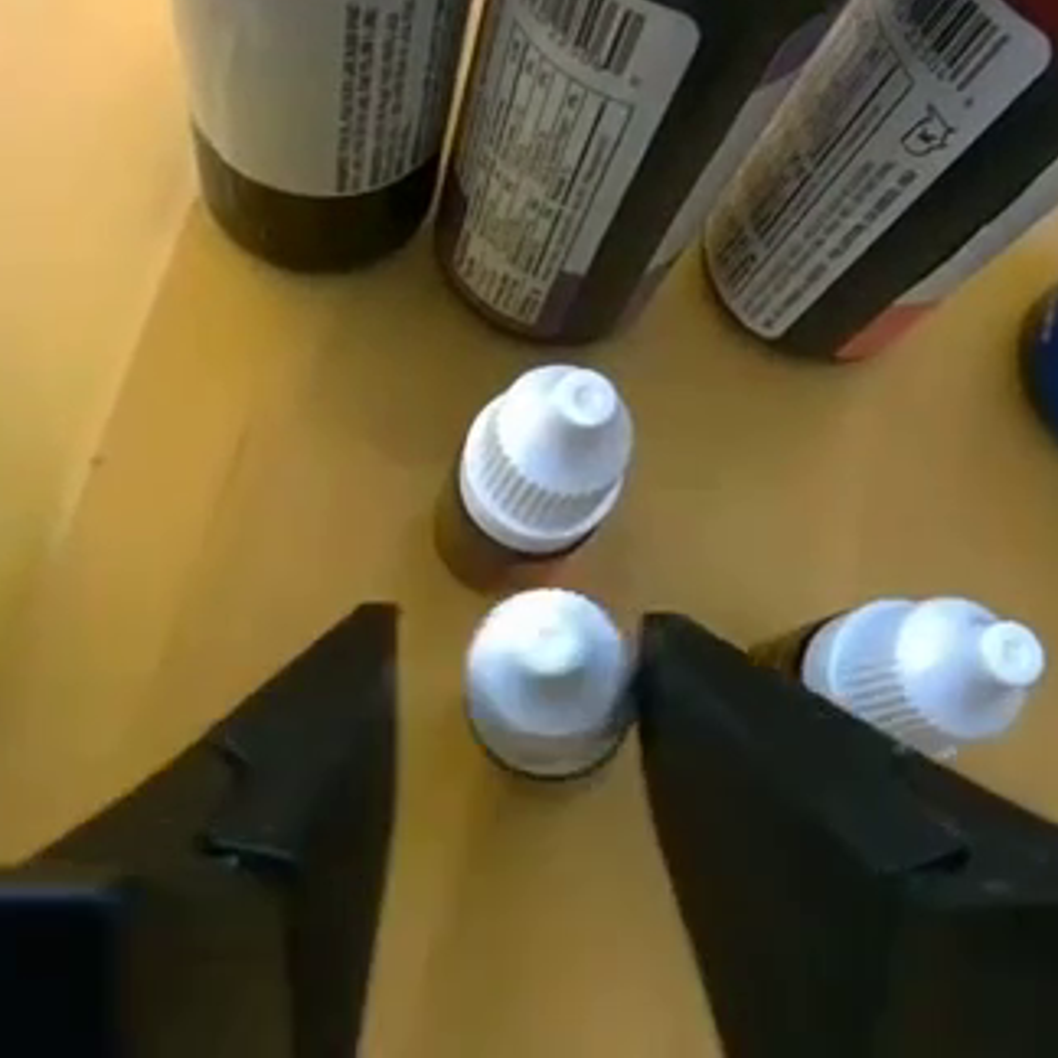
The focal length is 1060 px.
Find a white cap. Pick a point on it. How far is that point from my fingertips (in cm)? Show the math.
Where the fingertips would meet: pixel (540, 664), depth ≈ 11.0 cm
White cap: pixel (546, 448), depth ≈ 10.5 cm
Forward = object depth − fingertip depth = 10.5 − 11.0 = -0.5 cm
Right of the fingertips ≈ 0.0 cm
Down from the fingertips ≈ -2.2 cm
Distance = √(forward² + right² + down²) = √((-0.5)² + 0.0² + (-2.2)²) = 2.3 cm
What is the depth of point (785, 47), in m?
0.097
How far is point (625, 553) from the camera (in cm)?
14.8
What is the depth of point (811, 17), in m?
0.094
